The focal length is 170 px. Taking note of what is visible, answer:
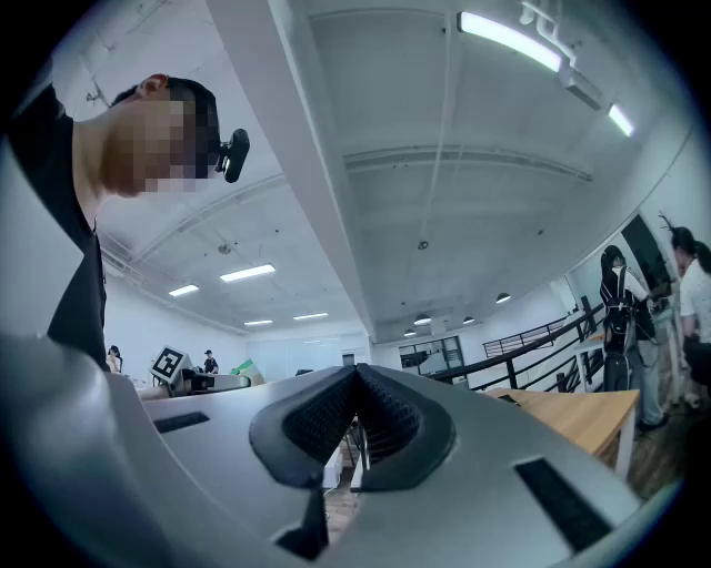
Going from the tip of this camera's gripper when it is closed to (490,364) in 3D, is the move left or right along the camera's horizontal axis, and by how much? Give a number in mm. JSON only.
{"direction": "right", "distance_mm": 1299}

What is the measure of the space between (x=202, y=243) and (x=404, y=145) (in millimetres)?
4108

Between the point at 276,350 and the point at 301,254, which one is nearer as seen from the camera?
the point at 301,254

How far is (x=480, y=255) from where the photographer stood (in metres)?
4.207

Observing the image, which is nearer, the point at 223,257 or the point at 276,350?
the point at 223,257

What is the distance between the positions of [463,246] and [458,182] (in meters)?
2.003

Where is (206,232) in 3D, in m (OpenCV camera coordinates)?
(-2.949, -0.995, 2.564)

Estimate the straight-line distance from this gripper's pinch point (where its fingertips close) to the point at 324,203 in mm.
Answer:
1097

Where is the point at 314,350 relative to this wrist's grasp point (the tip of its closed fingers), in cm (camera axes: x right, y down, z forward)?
(-161.0, 255.2, 605.3)

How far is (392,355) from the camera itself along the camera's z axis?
22.983 feet

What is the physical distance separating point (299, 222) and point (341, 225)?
1997 millimetres

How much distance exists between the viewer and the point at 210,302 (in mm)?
5204

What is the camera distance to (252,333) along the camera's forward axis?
21.793ft

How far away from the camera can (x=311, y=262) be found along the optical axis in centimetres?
402.8

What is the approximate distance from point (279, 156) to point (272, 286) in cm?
473.1

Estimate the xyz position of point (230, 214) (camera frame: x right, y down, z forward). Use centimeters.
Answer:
(-218.7, -118.9, 239.4)

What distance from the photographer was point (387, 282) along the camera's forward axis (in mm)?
5093

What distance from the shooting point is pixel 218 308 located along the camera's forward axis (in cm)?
560.3

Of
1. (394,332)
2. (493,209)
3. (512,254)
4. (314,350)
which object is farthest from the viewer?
(394,332)

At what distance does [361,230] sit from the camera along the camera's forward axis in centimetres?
315.2

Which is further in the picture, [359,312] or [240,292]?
[240,292]

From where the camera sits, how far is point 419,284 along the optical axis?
541.2 centimetres

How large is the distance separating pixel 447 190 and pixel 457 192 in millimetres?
229

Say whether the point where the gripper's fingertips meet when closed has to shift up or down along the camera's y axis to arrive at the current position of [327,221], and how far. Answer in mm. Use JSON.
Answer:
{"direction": "up", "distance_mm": 500}

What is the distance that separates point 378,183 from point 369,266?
227.0cm

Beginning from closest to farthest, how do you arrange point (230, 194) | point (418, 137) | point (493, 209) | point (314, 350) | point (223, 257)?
1. point (418, 137)
2. point (230, 194)
3. point (493, 209)
4. point (223, 257)
5. point (314, 350)

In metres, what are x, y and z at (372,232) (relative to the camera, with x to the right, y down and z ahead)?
(0.319, -1.010, 3.250)
